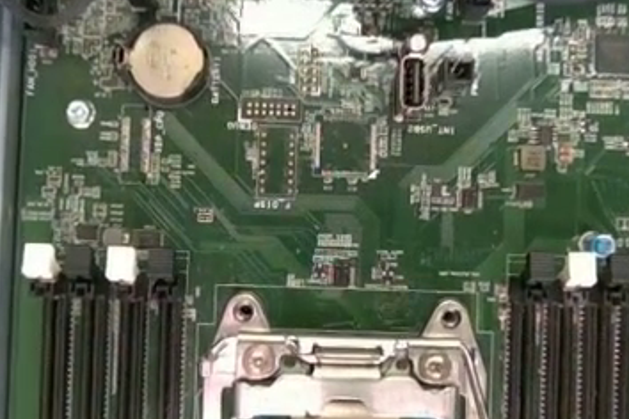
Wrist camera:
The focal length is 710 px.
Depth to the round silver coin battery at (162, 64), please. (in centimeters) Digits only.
18.6
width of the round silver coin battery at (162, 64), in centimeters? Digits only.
2.0
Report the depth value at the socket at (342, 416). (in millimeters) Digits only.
184
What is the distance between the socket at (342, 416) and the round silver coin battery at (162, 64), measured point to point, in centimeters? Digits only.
10.4
